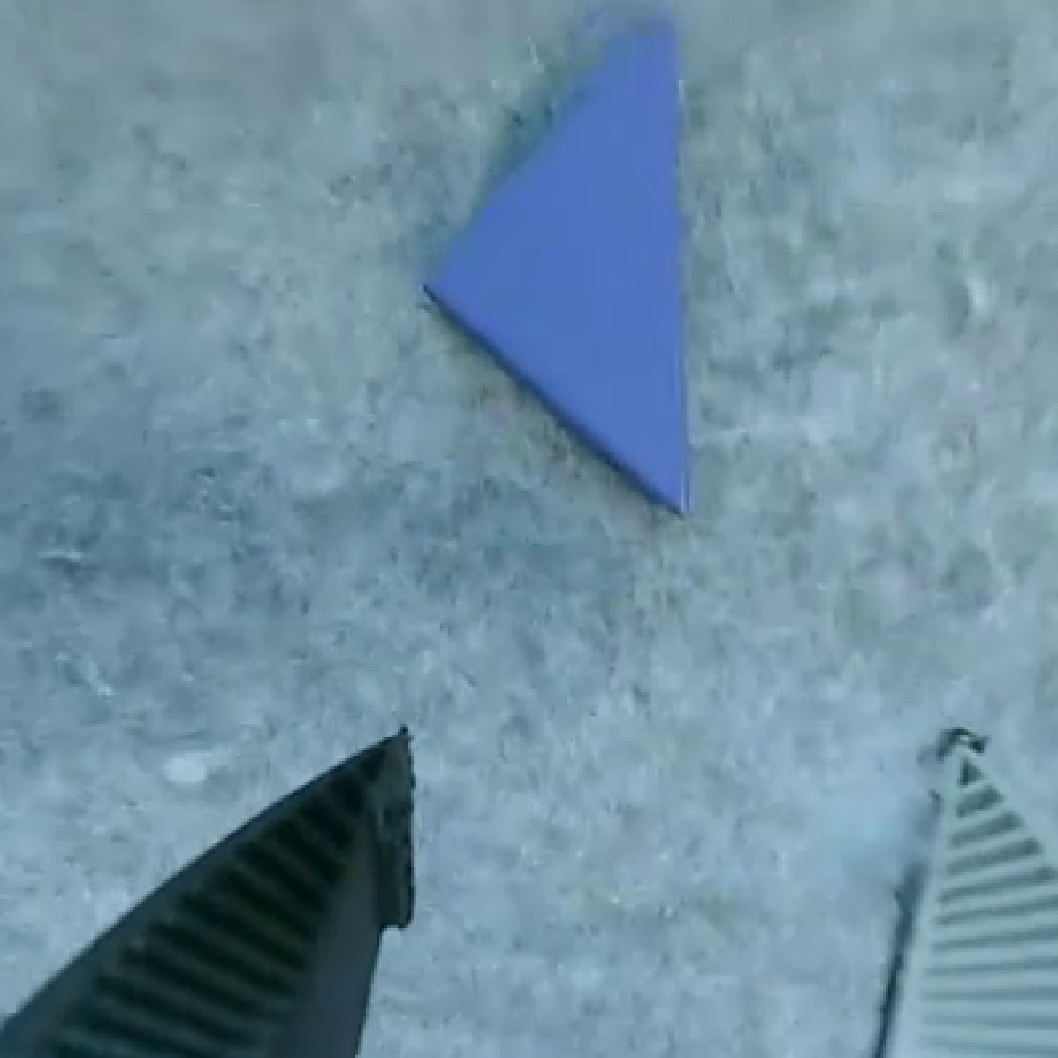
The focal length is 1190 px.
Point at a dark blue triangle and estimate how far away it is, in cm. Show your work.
Pixel: (587, 271)
Edge pixels: (430, 271), (682, 264)
Span in the image = √((682 - 430)² + (271 - 264)²) = 252 px
True span ≈ 3.4 cm
Depth = focal length · true span / span in the image = 1190 · 3.4 / 252 = 16.1 cm
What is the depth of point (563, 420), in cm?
16.4
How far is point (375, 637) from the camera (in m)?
0.175
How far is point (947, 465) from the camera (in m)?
0.161
